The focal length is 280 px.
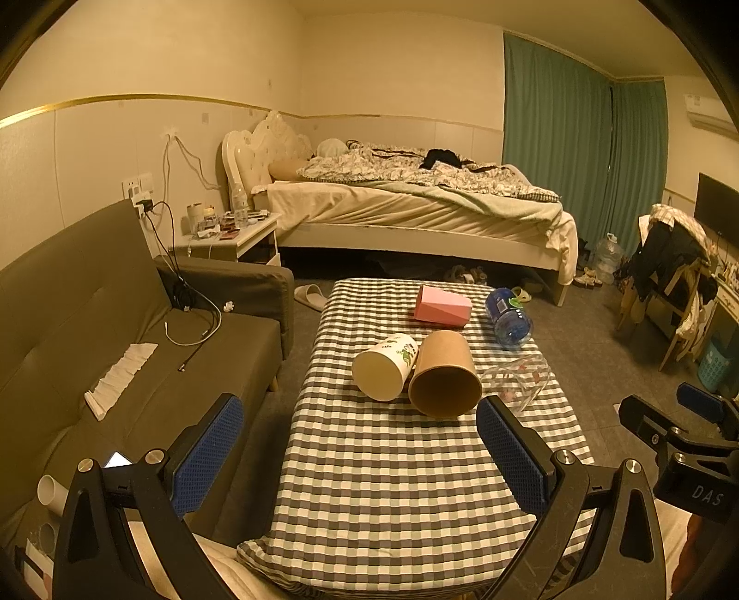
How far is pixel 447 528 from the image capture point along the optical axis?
8.44 inches

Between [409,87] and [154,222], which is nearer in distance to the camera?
[154,222]

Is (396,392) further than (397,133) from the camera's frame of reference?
No

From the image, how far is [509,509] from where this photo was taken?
0.222 m

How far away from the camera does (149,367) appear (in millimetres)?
646

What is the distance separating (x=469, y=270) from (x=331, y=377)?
155.1 centimetres

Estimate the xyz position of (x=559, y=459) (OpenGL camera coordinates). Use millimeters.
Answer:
(59, -42, -61)

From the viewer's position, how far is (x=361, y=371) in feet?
1.169

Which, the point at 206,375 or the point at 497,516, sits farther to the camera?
the point at 206,375

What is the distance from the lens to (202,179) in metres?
1.193

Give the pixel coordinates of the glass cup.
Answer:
(520,381)

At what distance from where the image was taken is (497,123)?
2.178m

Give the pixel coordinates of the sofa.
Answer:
(93, 323)

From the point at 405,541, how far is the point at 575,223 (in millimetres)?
3757

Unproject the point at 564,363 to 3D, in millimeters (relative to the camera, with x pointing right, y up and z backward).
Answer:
(1011, -231, -1122)

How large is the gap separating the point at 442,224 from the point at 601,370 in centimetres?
117.7

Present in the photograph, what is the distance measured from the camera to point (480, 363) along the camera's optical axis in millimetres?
420

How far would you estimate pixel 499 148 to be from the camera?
2.331 metres

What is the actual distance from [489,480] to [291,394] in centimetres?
86.3

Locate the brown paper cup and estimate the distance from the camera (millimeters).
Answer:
[446,376], 365 millimeters
